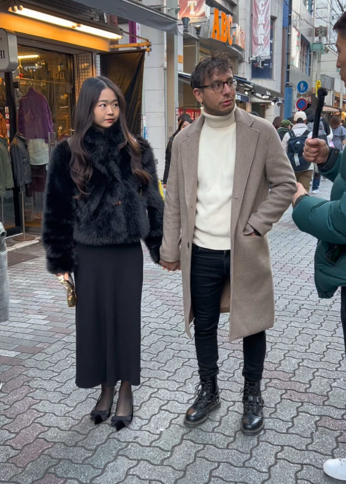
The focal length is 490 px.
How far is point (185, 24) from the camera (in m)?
12.875
